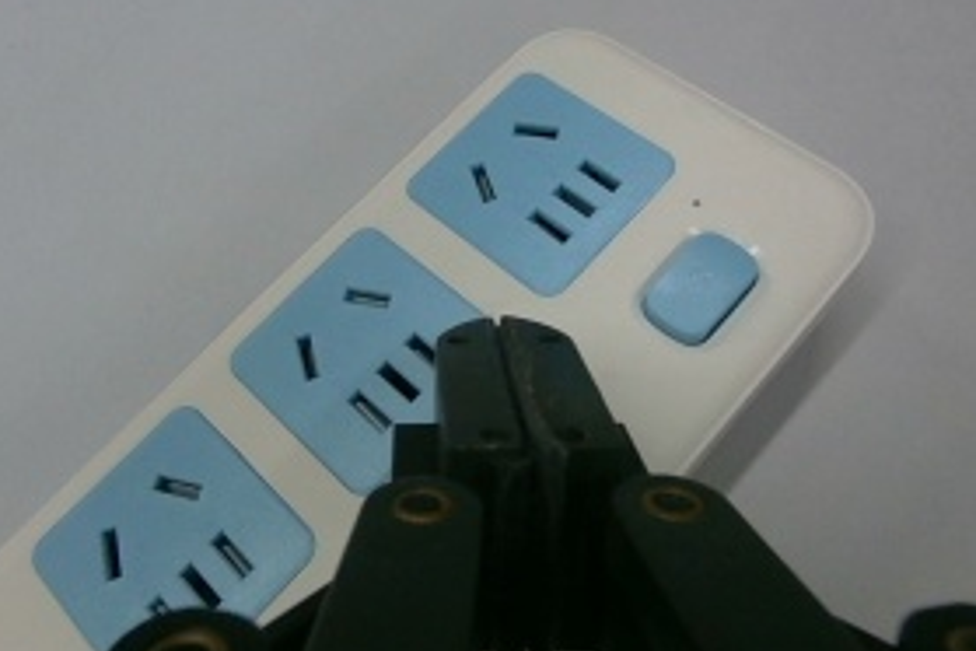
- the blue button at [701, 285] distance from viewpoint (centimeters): 11.9
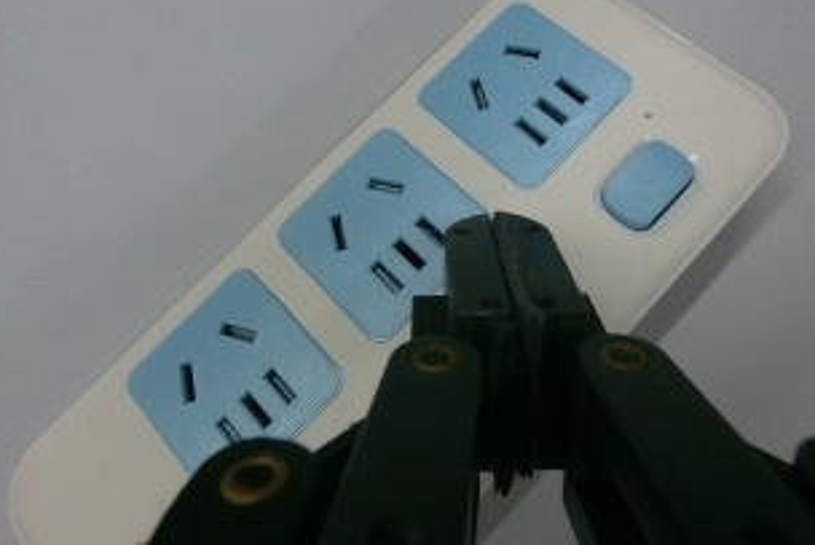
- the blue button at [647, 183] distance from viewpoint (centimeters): 11.6
